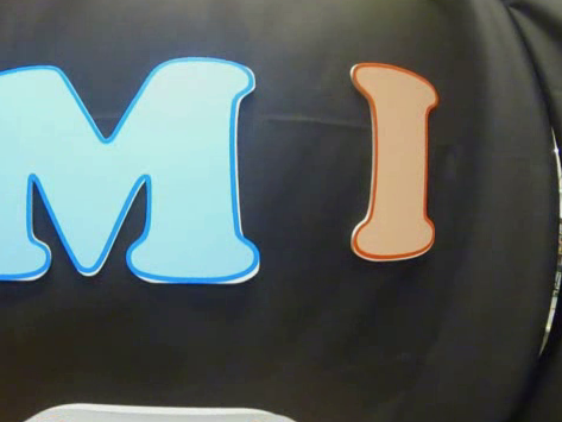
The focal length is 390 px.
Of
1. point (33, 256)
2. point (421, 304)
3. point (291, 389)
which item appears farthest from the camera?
point (421, 304)

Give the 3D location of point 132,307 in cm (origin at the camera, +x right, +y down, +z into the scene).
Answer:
(-16.7, 12.5, 39.4)

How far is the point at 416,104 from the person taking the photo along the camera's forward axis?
50.4cm

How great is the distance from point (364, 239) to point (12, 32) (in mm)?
561

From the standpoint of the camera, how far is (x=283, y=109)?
44.5cm

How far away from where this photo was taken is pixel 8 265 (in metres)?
0.340

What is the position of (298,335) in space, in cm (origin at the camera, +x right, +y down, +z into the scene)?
(3.0, 17.9, 46.8)

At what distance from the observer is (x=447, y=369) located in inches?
21.86

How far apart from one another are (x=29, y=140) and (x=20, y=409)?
0.421m

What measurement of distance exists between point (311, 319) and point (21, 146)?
0.430 metres

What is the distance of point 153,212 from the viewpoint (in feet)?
1.265

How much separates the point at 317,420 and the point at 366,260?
27.8 cm

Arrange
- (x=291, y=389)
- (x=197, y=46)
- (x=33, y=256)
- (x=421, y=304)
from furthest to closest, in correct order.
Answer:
1. (x=421, y=304)
2. (x=291, y=389)
3. (x=197, y=46)
4. (x=33, y=256)

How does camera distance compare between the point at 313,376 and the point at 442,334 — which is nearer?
the point at 313,376

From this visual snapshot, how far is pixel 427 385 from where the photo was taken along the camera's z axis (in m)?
0.554

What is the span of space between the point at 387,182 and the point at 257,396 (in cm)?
36.5

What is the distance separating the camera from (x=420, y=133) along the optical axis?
19.97 inches

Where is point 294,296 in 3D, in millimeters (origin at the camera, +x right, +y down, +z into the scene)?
(19, 117, 458)

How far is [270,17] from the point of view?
0.456 meters

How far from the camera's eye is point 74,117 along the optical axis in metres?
0.370

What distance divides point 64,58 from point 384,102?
0.410 meters

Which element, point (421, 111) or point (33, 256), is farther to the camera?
point (421, 111)

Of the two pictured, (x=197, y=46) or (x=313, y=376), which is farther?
(x=313, y=376)
